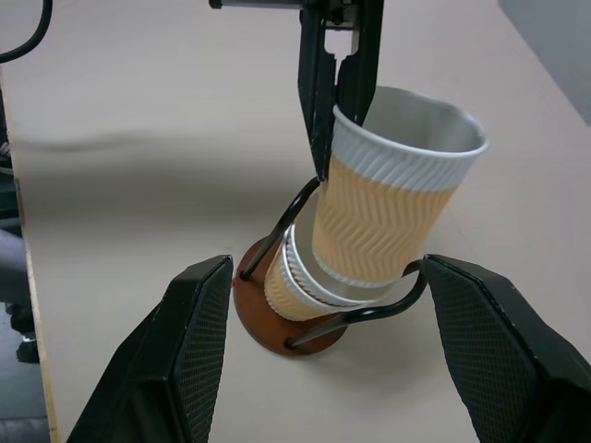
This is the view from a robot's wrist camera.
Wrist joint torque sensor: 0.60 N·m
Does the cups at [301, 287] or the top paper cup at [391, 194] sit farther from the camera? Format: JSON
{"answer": "cups"}
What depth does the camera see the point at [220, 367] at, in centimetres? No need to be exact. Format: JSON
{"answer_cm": 9}
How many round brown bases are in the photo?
There is one round brown base.
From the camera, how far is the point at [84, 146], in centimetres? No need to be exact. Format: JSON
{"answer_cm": 32}
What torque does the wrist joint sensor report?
The wrist joint sensor reports 0.60 N·m.
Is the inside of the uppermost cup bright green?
No, it is white.
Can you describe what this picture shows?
A black gripper holds a ribbed tan and white paper cup tilted above other cups in a holder with curved dark rods, on a pale surface.
